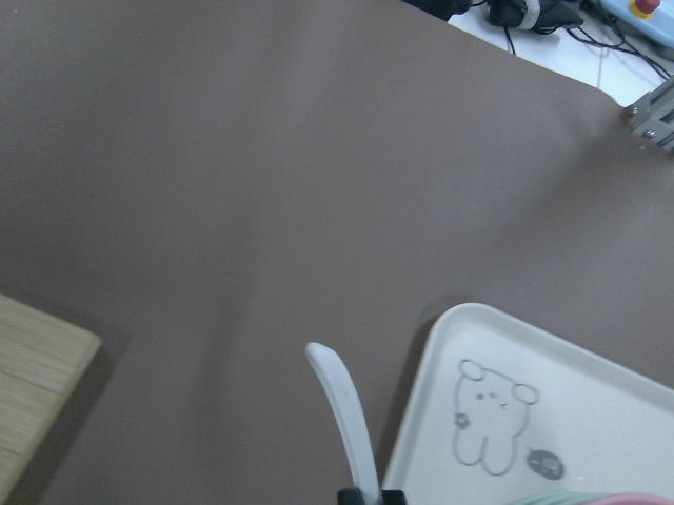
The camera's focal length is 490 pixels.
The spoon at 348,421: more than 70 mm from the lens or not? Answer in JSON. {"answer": true}
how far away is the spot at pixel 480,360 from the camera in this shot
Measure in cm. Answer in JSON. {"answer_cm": 32.7}
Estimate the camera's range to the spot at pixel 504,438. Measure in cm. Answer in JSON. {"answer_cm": 31.2}
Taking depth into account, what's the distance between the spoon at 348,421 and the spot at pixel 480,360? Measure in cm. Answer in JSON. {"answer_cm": 19.3}
